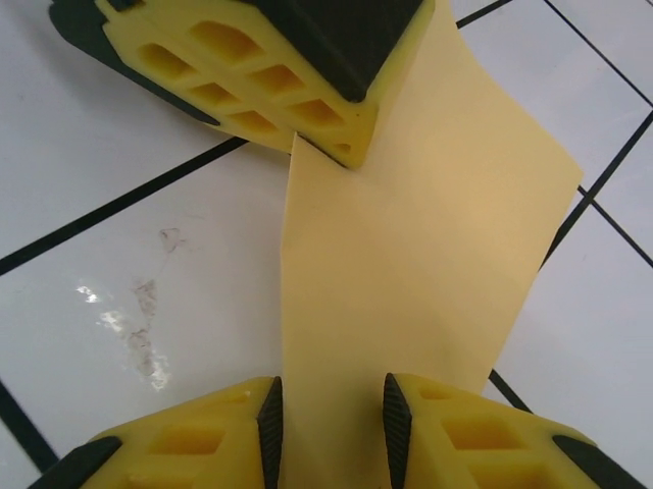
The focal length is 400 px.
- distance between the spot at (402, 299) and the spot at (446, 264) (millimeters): 22
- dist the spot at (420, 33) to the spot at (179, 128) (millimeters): 79
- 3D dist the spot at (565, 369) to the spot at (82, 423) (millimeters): 145
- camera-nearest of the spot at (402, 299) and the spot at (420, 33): spot at (420, 33)
